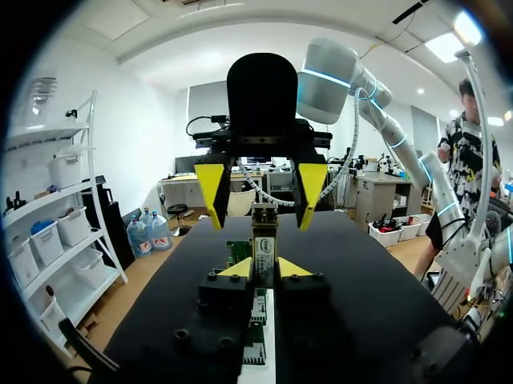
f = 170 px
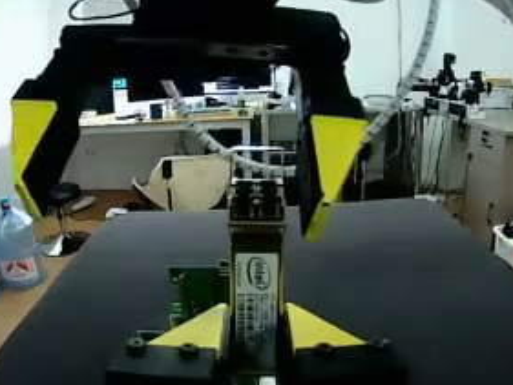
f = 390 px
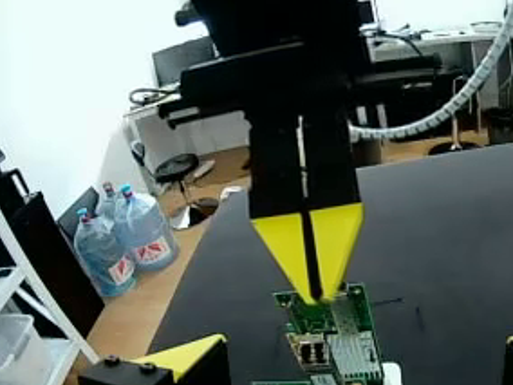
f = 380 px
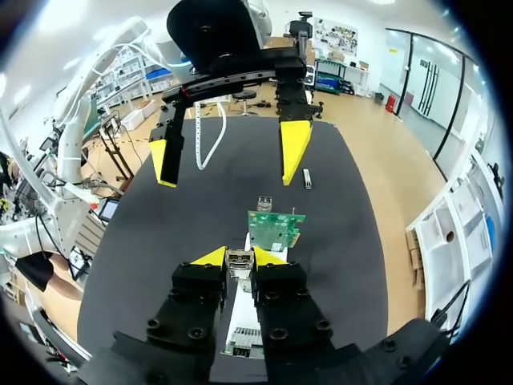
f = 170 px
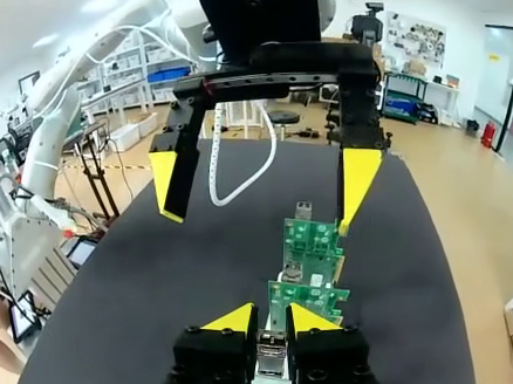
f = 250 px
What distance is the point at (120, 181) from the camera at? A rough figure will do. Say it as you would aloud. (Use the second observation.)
three thousand two hundred twenty-one millimetres
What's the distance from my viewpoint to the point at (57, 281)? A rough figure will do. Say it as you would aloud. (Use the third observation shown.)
one thousand six hundred ninety millimetres
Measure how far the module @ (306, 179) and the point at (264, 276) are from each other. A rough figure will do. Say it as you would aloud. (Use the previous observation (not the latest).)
three hundred fifty-four millimetres
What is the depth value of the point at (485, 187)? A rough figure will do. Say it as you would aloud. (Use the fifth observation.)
one thousand seven hundred seventy-one millimetres
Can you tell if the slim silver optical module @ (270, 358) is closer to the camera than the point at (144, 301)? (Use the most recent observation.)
yes
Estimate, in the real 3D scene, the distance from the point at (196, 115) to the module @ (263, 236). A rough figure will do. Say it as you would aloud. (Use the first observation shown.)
three thousand four hundred seventy-nine millimetres
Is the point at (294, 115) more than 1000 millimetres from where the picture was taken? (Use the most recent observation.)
yes
